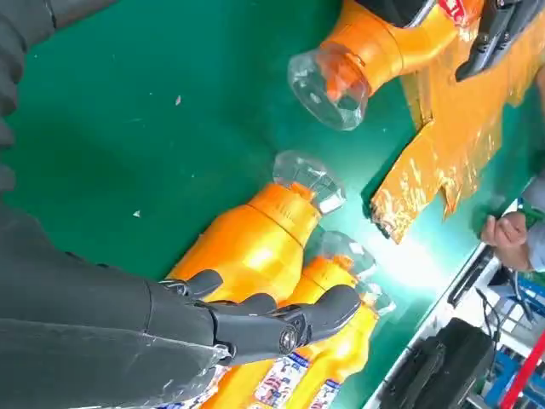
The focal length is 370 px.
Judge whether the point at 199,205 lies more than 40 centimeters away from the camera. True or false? false
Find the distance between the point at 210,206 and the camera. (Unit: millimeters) The camera is 290 millimeters from the point at 210,206.
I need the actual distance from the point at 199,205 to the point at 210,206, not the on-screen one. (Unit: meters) approx 0.011 meters
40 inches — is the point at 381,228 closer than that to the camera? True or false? true
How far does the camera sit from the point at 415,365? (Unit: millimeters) That's 774 millimeters.
